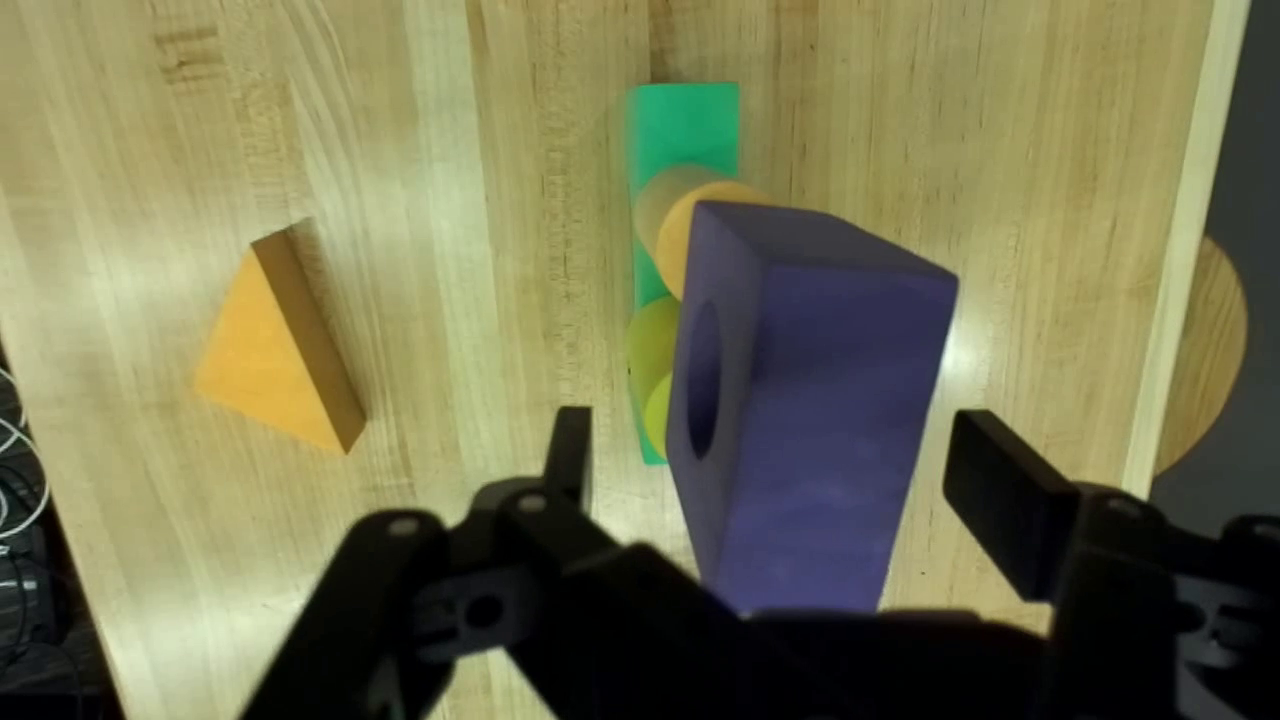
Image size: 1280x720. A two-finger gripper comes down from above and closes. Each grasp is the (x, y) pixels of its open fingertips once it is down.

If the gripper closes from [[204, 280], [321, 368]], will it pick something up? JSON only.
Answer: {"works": false, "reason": "finger_hits_object"}

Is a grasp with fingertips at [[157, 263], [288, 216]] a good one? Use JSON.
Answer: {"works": false, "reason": "slips"}

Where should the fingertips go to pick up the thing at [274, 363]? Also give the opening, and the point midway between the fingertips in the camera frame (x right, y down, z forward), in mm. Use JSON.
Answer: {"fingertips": [[193, 333], [367, 344]], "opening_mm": 80, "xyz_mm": [-172, -10, 351]}

